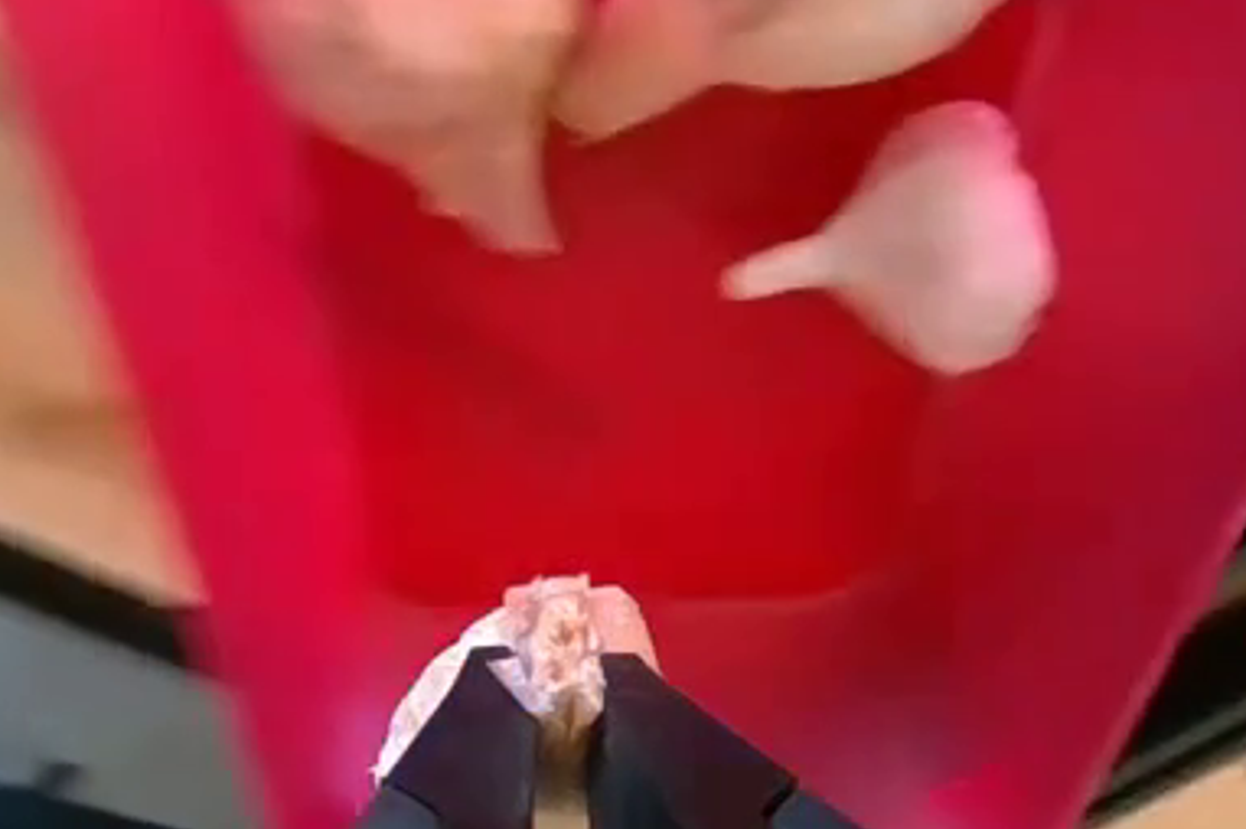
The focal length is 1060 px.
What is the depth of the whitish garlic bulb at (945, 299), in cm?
14.5
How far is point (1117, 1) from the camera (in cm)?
13.3
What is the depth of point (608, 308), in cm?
17.9
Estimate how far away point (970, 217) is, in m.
0.137
